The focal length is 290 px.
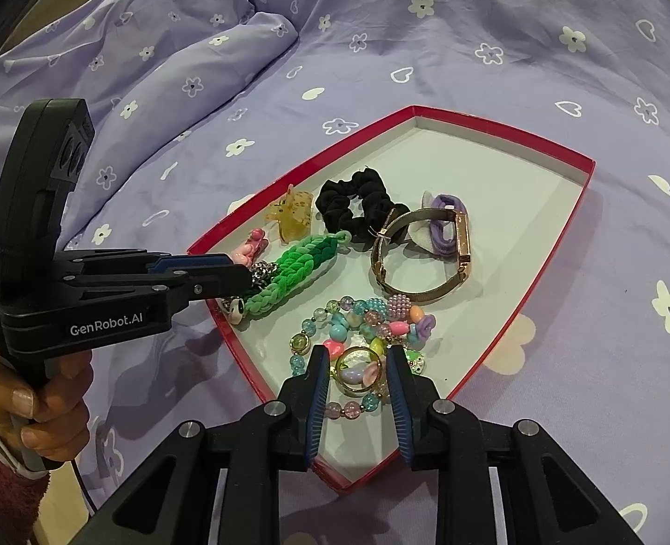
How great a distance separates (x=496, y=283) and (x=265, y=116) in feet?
1.33

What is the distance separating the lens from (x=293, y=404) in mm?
83

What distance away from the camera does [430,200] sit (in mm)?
187

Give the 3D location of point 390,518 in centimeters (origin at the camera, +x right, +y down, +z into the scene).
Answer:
(2.1, 10.5, 8.7)

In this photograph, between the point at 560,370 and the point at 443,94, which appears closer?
the point at 560,370

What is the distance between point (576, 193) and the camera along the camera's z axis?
17.0cm

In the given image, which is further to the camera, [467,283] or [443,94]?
[443,94]

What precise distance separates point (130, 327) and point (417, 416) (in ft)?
0.35

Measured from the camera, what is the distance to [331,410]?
0.13 meters

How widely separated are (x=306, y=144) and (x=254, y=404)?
27.3 cm

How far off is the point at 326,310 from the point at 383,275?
0.04 m

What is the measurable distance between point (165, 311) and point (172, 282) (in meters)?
0.02

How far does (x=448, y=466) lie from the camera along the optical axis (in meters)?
0.05

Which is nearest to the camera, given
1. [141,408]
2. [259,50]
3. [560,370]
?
[560,370]

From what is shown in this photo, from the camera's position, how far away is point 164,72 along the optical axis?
41.6cm

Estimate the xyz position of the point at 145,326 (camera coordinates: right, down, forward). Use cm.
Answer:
(-7.7, 2.1, 9.6)

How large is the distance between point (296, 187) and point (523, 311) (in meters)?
0.21

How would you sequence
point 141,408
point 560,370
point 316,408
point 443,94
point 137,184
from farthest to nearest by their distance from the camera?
point 137,184 → point 443,94 → point 141,408 → point 560,370 → point 316,408

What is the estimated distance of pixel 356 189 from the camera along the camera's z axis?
0.739 feet

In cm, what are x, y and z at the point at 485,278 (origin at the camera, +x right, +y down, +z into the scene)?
(8.9, 0.3, 15.3)

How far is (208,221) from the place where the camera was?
0.876ft

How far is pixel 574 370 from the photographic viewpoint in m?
0.10

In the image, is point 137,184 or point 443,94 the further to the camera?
point 137,184
